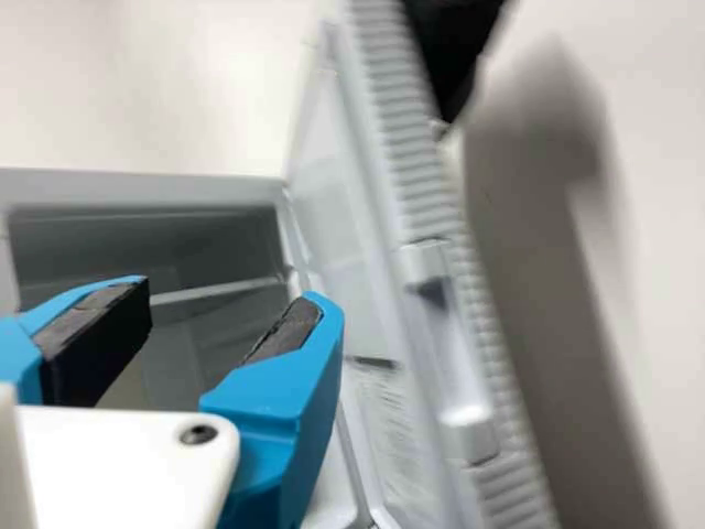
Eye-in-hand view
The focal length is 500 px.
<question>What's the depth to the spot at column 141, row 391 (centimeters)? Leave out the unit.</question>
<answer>32.5</answer>
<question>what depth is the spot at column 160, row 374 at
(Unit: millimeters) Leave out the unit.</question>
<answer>332</answer>
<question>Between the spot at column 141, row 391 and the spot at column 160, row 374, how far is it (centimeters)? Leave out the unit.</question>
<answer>1.5</answer>
